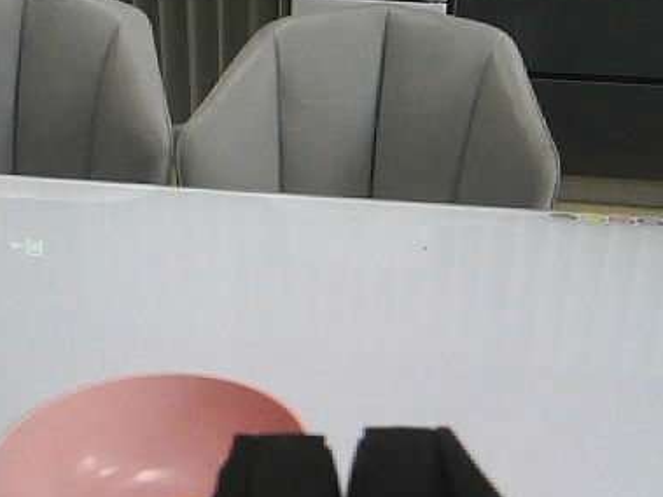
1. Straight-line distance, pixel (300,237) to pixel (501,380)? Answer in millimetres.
Around 285 millimetres.
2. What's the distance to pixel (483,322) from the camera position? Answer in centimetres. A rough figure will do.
Around 63 centimetres.
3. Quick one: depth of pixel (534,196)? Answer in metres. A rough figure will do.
Around 1.03 metres.
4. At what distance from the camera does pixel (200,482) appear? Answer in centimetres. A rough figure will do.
Around 41 centimetres.
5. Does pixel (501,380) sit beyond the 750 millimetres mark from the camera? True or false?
False.
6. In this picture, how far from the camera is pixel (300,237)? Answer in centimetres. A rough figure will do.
Around 78 centimetres.
